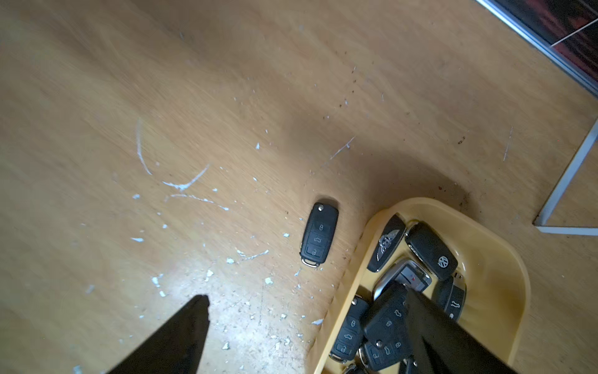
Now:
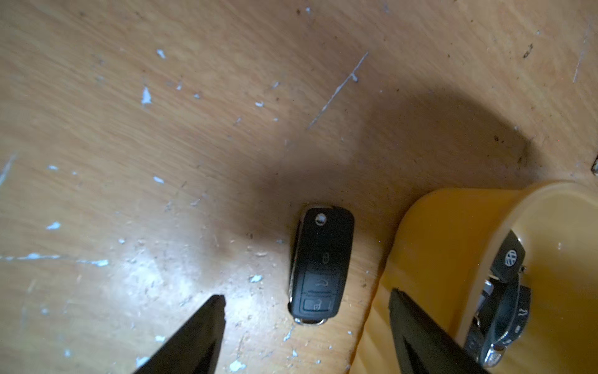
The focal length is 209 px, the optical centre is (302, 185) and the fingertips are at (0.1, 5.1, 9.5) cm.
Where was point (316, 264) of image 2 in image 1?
[316, 229]
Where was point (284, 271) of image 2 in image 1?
[300, 234]
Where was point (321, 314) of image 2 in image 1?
[315, 258]
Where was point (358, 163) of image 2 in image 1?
[347, 187]
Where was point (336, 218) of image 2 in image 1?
[329, 209]
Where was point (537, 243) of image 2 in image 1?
[470, 260]
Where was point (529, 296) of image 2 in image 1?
[463, 296]
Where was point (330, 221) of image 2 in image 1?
[325, 209]
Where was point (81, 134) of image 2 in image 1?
[232, 157]
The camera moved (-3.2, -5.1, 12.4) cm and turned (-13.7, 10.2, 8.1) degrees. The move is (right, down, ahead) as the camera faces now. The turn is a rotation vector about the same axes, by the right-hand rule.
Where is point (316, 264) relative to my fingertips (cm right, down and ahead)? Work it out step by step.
Same point in image 1: (316, 229)
Lens distortion: small
Without the rotation = (316, 229) rotated by (13.7, -10.2, -8.1) degrees = (281, 179)
Parallax in y = 179 - 264 = -85 px
Pixels from centre = 179 - 185 = -6 px
Depth = (focal length · move down - pixels from centre · move ahead) / parallax = (209 · (-5.1) - (-6) · 12.4) / (-85) = (-1065.9 - (-74.4)) / (-85) = -991.5 / (-85) = 11.7 cm
Right of the camera ≈ 0.8 cm
Down from the camera ≈ 4.1 cm
From the fingertips = (right, down, depth) - fingertips = (0.8, 4.1, 11.7) - (0.1, 5.1, 9.5) = (0.7, -1.0, 2.2) cm
Would the fingertips close on that exact spot? no
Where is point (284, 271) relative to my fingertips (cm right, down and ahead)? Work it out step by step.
Same point in image 1: (300, 234)
Lens distortion: small
Without the rotation = (300, 234) rotated by (13.7, -10.2, -8.1) degrees = (266, 186)
Parallax in y = 186 - 271 = -85 px
Pixels from centre = 186 - 185 = 1 px
Depth = (focal length · move down - pixels from centre · move ahead) / parallax = (209 · (-5.1) - 1 · 12.4) / (-85) = (-1065.9 - 12.4) / (-85) = -1078.3 / (-85) = 12.7 cm
Right of the camera ≈ -1.1 cm
Down from the camera ≈ 4.9 cm
From the fingertips = (right, down, depth) - fingertips = (-1.1, 4.9, 12.7) - (0.1, 5.1, 9.5) = (-1.2, -0.2, 3.2) cm
Would the fingertips close on that exact spot? no
